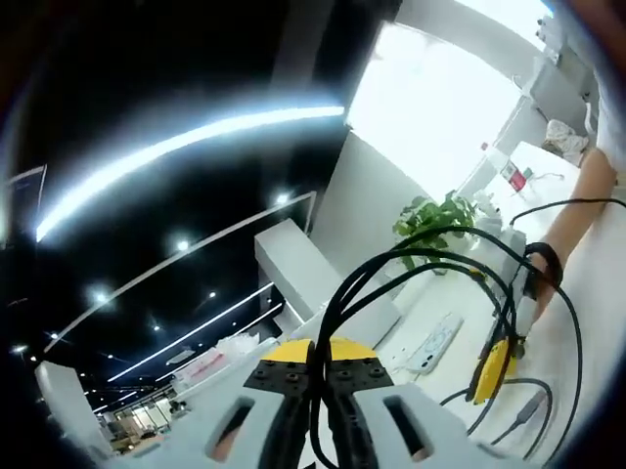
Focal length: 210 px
At what distance from the camera does the surface at column 220, row 362 appear? -> Approximately 1.7 ft.
Estimate the camera's range to the white power strip at column 430, row 343. -> Approximately 1.2 ft.
distance from the surface at column 310, row 82 to the white power strip at column 430, row 343? -> Approximately 8.8 ft.
